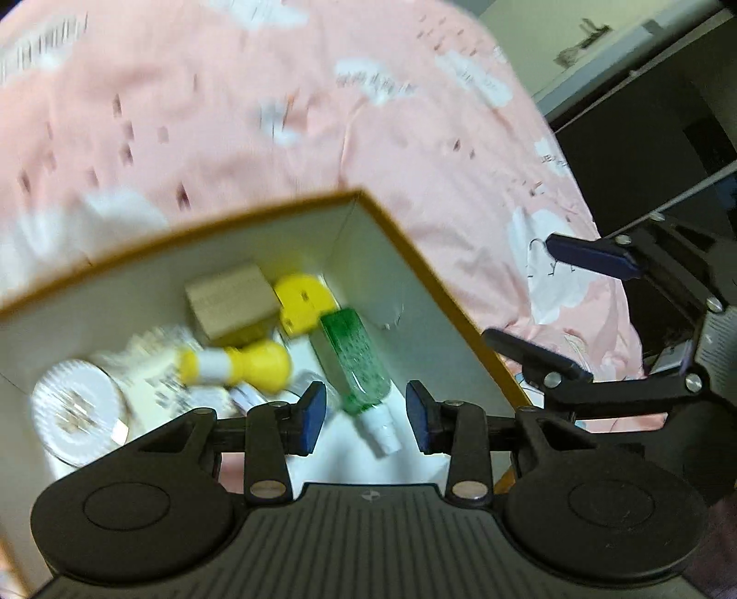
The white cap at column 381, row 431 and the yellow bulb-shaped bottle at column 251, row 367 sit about 11.0cm from each other.
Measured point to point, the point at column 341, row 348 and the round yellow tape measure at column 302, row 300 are 5.5cm apart.
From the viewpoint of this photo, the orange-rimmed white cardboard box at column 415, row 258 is 22.2cm away.
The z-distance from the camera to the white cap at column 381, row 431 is 25.0cm.
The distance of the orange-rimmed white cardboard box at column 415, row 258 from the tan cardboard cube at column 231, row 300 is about 12.1cm.
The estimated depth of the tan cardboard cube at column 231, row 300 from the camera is 20.5cm.
